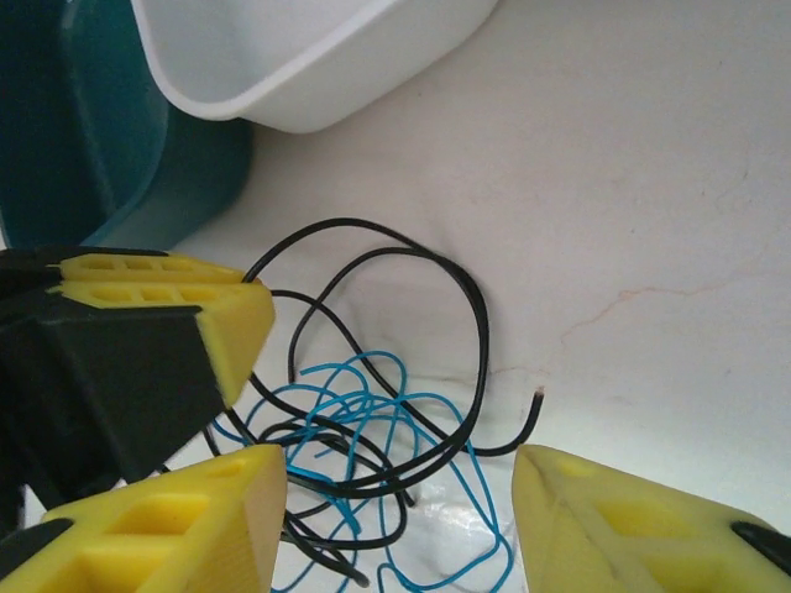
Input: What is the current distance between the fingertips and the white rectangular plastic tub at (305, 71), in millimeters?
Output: 144 mm.
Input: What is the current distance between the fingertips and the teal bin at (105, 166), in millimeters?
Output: 342 mm.
